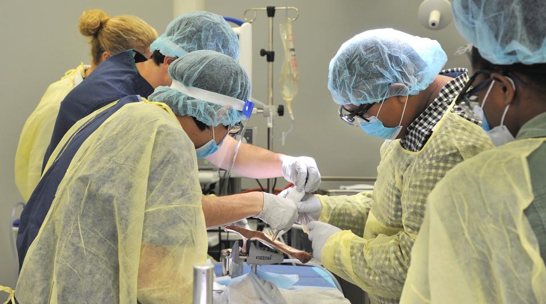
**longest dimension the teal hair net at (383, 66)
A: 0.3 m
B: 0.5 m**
A

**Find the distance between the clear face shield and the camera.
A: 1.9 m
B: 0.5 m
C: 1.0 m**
A

